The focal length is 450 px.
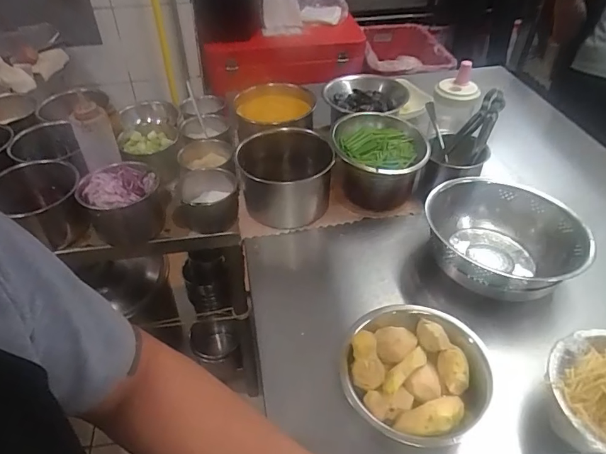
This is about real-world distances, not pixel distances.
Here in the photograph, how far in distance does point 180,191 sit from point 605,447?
31.10 inches

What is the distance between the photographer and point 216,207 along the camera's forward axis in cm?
86.6

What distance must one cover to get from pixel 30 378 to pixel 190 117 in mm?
924

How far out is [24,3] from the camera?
155.1cm

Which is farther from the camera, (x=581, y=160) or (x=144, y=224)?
(x=581, y=160)

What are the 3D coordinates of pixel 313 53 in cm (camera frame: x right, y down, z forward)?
(4.3, -71.6, 184.3)

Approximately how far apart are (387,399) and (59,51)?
1.626 meters

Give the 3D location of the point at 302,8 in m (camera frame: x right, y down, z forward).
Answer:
(-0.004, -0.975, 1.988)

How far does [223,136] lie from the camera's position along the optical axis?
40.97 inches

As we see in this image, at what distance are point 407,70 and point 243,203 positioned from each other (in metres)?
1.295

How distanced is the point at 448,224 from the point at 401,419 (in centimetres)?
37.0

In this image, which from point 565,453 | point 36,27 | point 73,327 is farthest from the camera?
point 36,27

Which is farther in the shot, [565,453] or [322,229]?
[322,229]

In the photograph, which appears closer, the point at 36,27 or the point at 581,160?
the point at 581,160

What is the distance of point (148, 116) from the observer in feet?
3.770

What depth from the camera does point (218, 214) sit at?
0.871 meters

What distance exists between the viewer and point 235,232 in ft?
2.906

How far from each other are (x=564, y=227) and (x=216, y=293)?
95.9 cm

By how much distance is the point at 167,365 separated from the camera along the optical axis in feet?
1.277

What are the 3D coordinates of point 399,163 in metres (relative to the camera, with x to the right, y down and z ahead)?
(0.166, -0.110, 0.780)

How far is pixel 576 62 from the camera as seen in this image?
1.254 metres

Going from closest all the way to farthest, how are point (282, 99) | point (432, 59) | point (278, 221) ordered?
point (278, 221) → point (282, 99) → point (432, 59)

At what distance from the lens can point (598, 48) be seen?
118.6cm
